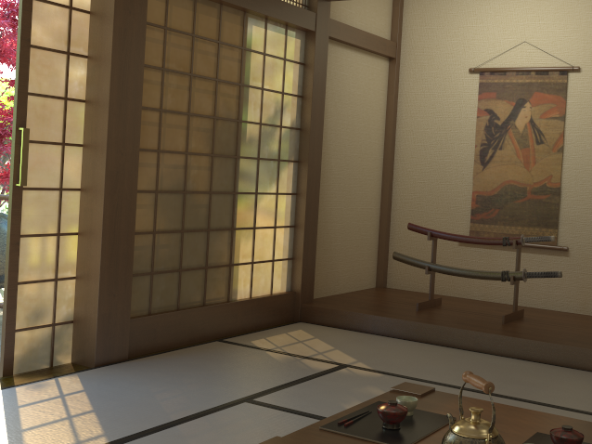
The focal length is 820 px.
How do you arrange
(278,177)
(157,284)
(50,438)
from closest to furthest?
(50,438) < (157,284) < (278,177)

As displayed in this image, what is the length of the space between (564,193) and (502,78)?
111 cm

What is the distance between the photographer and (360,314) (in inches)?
240

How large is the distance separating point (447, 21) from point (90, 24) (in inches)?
141

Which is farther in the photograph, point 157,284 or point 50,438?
point 157,284

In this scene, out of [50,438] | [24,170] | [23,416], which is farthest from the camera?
[24,170]

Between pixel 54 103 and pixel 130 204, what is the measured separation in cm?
70

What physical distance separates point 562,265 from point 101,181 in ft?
12.7

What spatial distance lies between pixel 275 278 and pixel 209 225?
0.91 m

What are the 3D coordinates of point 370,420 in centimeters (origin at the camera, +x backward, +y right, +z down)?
(-272, 25, 65)

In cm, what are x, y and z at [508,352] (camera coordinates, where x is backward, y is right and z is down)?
(-546, 142, 87)

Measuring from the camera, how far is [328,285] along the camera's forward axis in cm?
685

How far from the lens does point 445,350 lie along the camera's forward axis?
18.2ft

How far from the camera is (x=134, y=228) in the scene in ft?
15.8

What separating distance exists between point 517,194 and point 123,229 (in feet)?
11.5

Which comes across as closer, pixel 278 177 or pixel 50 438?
pixel 50 438

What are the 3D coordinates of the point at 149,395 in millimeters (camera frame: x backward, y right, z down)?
(-4158, -719, 853)

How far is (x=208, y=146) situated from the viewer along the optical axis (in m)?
5.45

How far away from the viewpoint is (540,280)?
22.1 feet

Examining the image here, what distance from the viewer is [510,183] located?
22.5 feet

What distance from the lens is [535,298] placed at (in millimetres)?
6774

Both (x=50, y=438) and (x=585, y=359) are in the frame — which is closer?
(x=50, y=438)

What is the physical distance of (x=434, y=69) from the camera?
724 centimetres
